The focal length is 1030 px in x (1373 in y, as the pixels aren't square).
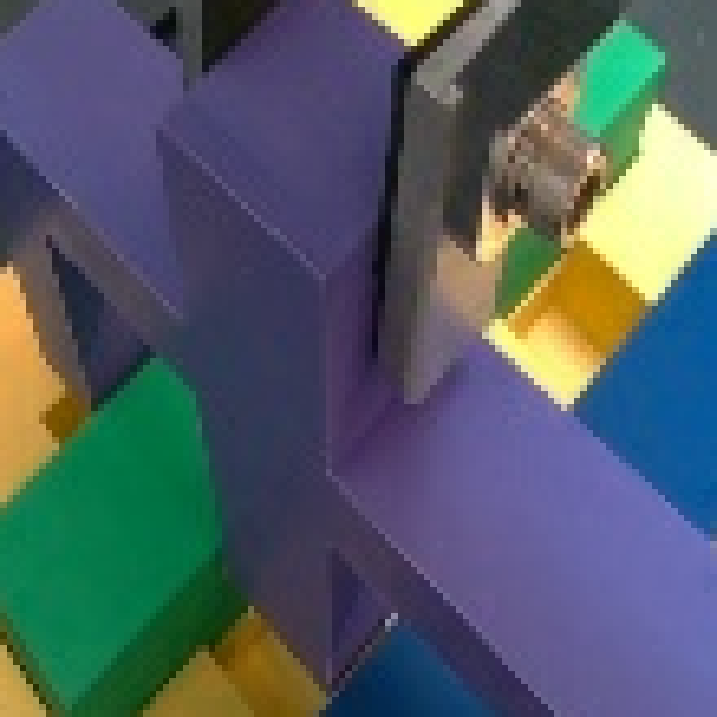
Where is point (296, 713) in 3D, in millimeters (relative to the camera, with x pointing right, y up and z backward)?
(-16, -69, -261)

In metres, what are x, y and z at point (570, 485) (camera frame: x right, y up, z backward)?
(0.030, -0.014, -0.149)

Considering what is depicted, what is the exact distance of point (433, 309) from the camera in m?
0.130

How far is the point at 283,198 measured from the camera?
127 mm

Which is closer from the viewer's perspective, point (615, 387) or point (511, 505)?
point (511, 505)

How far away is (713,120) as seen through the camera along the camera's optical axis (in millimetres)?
390

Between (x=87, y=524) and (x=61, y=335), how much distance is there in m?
0.035

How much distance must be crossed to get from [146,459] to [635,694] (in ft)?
0.381

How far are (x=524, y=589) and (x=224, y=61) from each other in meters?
0.067

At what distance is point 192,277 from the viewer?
0.149 metres

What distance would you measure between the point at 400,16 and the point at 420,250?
8.30 inches

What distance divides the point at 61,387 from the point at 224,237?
0.135 m

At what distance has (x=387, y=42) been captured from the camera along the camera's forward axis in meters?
0.141

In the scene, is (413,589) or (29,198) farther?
(29,198)

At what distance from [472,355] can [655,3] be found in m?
0.294

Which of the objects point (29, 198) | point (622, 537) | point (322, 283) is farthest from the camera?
point (29, 198)

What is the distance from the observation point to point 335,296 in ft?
0.413

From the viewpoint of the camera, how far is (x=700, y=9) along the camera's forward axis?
0.416m

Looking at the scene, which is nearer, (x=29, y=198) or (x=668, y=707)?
(x=668, y=707)

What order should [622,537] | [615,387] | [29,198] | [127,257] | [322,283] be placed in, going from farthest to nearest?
[615,387] → [29,198] → [127,257] → [622,537] → [322,283]

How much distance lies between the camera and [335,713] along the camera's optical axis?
0.194 m

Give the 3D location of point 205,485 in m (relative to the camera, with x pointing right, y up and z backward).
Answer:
(-0.033, -0.020, -0.215)

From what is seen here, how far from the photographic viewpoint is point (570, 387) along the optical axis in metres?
0.296
